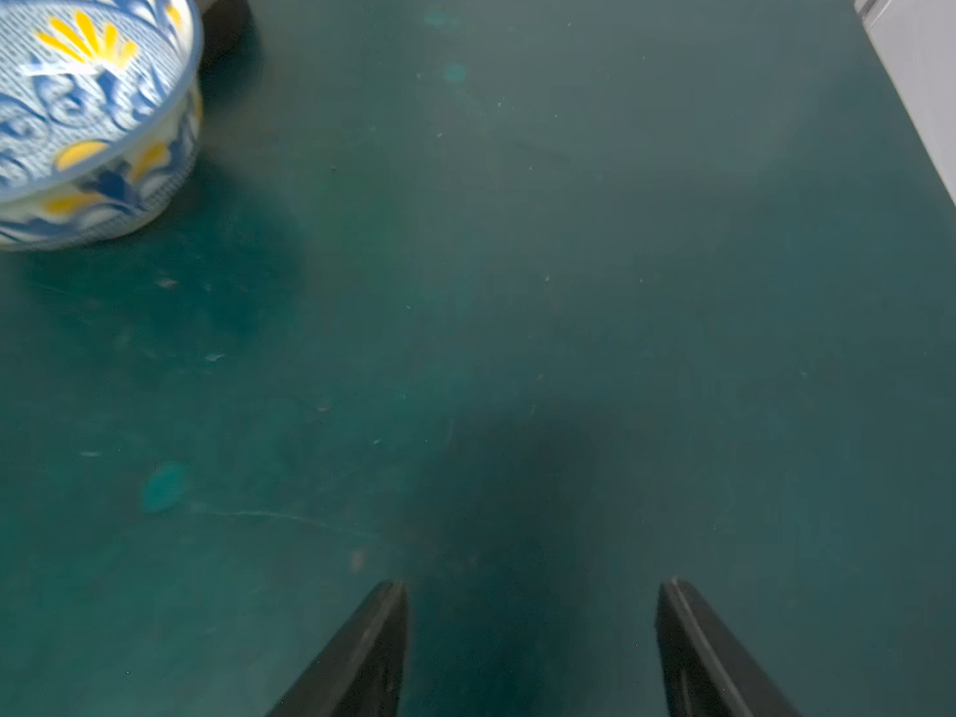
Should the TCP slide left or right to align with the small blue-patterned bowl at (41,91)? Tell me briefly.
To grasp the small blue-patterned bowl at (41,91), the jaws have to slide left.

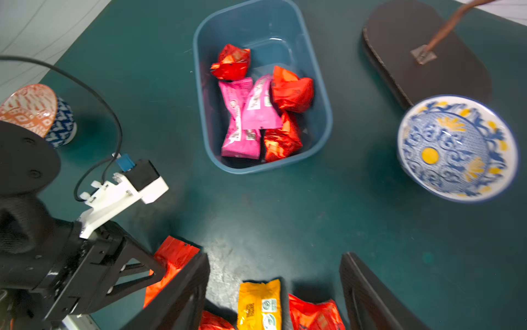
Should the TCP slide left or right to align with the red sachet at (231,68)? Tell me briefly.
To grasp the red sachet at (231,68), the jaws have to slide left.

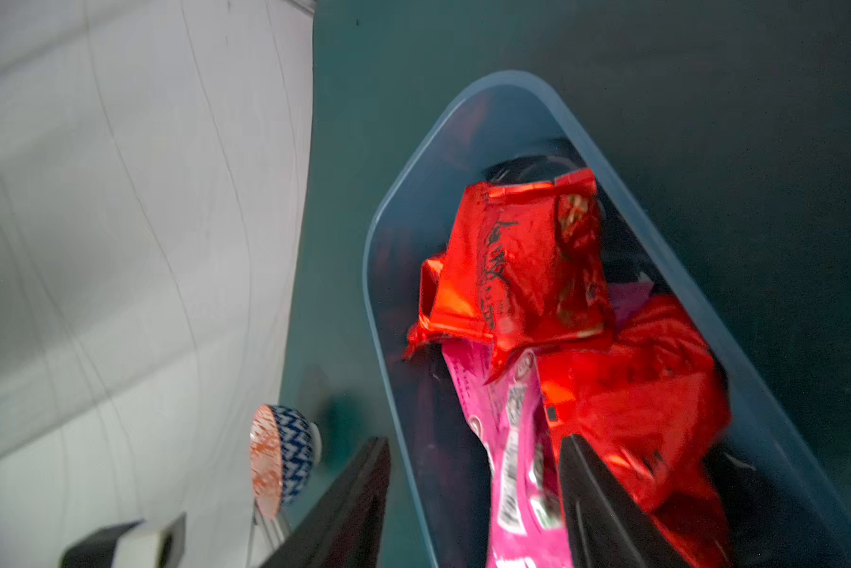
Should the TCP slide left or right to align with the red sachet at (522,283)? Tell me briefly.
To grasp the red sachet at (522,283), the jaws have to slide right.

